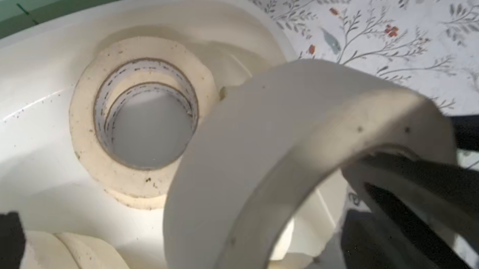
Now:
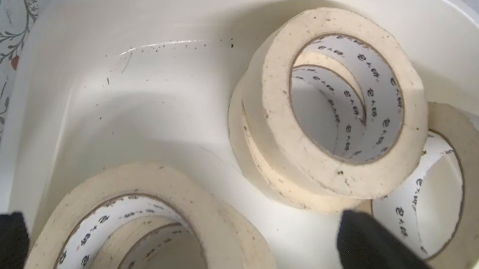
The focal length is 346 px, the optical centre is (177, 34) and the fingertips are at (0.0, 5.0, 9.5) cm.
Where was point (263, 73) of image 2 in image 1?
[71, 121]
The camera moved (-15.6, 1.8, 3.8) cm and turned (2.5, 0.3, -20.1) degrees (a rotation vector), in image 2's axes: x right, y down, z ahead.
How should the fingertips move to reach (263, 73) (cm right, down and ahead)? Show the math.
Match in image 1: (71, 121)
Lens distortion: small
With the camera's turn undone = (71, 121) rotated by (-2.5, -0.3, 20.1) degrees = (42, 94)
Parallax in x = 42 - 263 = -221 px
Pixels from centre = 42 - 177 = -135 px
Depth = (focal length × move right - pixels from centre × move ahead) / parallax = (346 × (-15.6) - (-135) × 3.8) / (-221) = (-5397.6 - (-513)) / (-221) = -4884.6 / (-221) = 22.1 cm
Right of the camera ≈ 5.5 cm
Down from the camera ≈ 2.3 cm
Offset = (right, down, depth) - fingertips = (5.5, 2.3, 22.1) - (0.0, 5.0, 9.5) = (5.5, -2.7, 12.6) cm
Between the fingers? no
